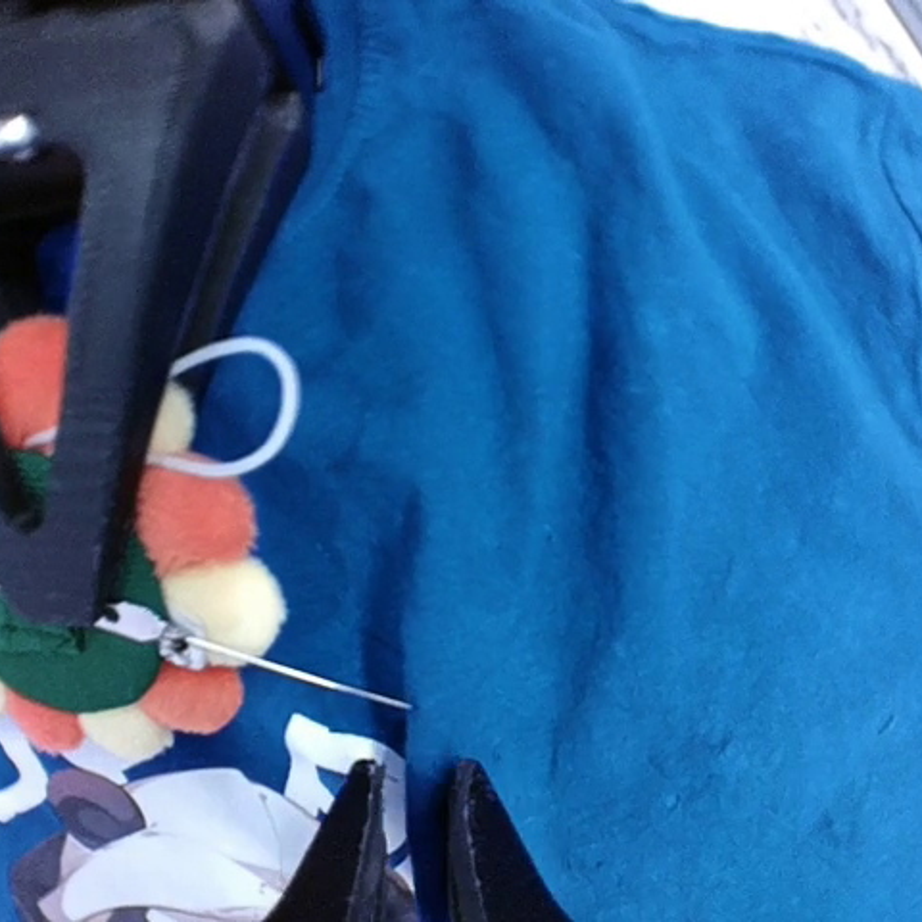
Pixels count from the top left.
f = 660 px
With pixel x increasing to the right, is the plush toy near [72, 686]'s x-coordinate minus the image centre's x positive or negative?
negative
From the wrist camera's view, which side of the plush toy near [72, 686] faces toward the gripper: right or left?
right
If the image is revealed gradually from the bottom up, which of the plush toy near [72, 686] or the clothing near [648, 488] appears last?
the clothing
